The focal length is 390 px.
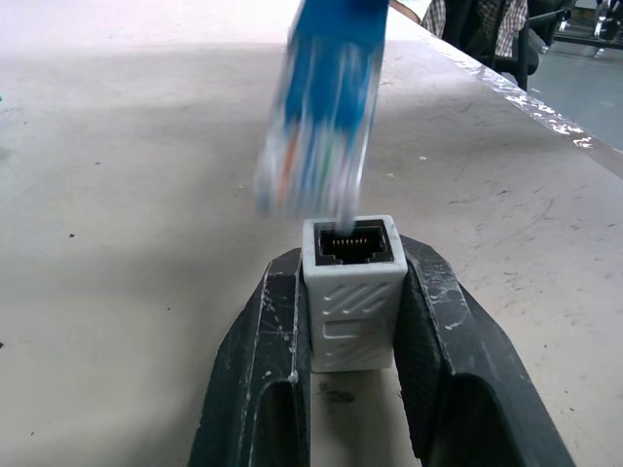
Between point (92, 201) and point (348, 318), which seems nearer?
point (348, 318)

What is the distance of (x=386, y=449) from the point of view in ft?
0.267

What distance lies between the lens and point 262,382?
5.8 centimetres

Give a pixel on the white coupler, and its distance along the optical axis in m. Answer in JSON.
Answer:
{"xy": [352, 302], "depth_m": 0.078}

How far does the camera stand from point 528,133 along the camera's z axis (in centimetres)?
20.0

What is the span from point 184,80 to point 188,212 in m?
0.131

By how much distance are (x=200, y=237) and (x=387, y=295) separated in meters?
0.071

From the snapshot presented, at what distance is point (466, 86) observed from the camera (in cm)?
25.1

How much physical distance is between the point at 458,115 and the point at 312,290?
0.178 metres

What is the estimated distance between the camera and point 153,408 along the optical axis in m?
0.084

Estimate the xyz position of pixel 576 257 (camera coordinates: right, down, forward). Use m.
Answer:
(0.090, 0.008, 0.128)

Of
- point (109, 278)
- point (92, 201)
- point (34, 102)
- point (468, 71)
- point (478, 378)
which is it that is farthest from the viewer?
point (468, 71)

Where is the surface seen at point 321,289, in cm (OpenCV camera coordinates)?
(0.2, 1.1, 7.6)

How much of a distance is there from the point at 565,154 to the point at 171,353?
19.4cm

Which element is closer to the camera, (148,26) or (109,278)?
(109,278)

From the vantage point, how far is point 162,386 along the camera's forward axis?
0.288ft

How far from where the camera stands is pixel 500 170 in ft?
0.553

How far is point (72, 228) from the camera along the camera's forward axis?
12.7 cm
